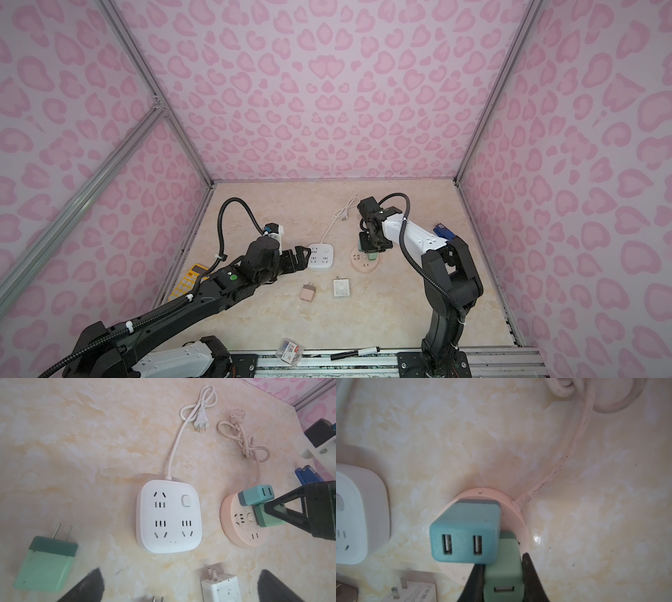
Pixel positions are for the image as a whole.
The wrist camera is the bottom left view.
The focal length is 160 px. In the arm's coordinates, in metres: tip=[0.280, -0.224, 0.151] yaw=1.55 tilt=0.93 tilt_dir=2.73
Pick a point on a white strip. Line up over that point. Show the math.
White strip: at (168, 516)
Spot straight below the gripper: (127, 566)
Offset right in the image ≈ 0.045 m
Offset up in the image ≈ 0.062 m
Image right, in the arm's axes = (cos(yaw), sin(yaw)) = (cos(1.55), sin(1.55)) = (0.021, 1.000)
Image up, in the arm's axes = (-sin(yaw), cos(yaw)) = (-1.000, 0.021)
Move = offset right · image right + offset up · image up = 0.045 · (0.021, 1.000) + 0.062 · (-1.000, 0.021) = (-0.061, 0.046) m
Target = tip + move = (0.280, -0.224) + (-0.061, 0.046) = (0.219, -0.178) m
Distance to move = √((-0.061)² + 0.046²) = 0.076 m
Lined up before moving (within 0.02 m)? 0.076 ≥ 0.02, so no
